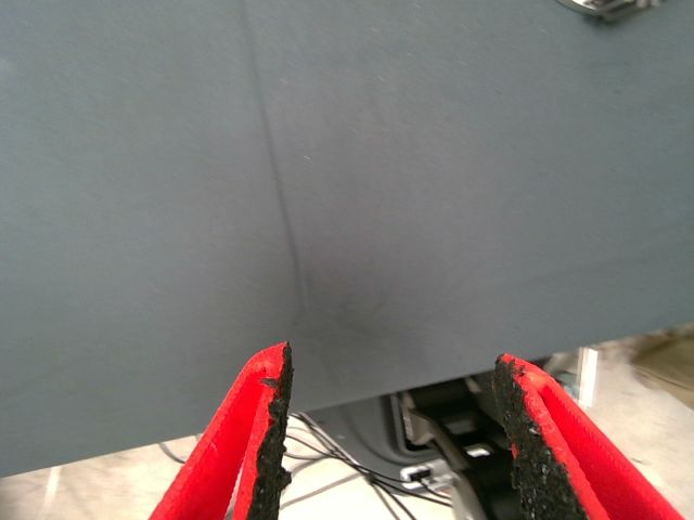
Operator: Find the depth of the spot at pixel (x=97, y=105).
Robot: ~9.3 inches
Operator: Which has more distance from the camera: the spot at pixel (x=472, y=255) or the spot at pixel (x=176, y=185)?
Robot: the spot at pixel (x=472, y=255)
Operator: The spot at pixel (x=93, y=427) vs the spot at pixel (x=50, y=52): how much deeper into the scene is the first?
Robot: ~2.3 inches
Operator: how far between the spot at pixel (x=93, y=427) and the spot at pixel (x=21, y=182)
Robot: ~6.5 inches
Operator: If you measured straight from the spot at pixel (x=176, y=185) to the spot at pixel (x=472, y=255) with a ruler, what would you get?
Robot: ~7.8 inches
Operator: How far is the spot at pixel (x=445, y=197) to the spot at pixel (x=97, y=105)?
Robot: ~8.5 inches
